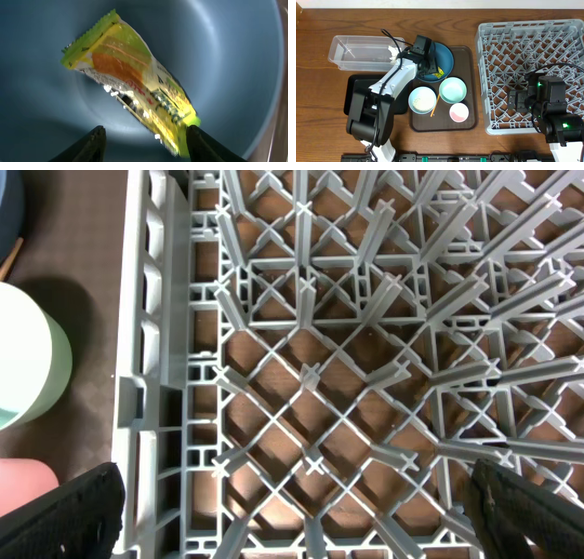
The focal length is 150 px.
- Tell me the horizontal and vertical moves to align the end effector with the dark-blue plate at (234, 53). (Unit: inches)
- 3.2 inches right and 1.5 inches up, then it's aligned.
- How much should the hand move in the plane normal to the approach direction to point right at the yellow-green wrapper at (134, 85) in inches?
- Translate 0.3 inches left and 0.8 inches up.
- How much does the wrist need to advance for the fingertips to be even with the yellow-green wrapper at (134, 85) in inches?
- 1.1 inches or so.
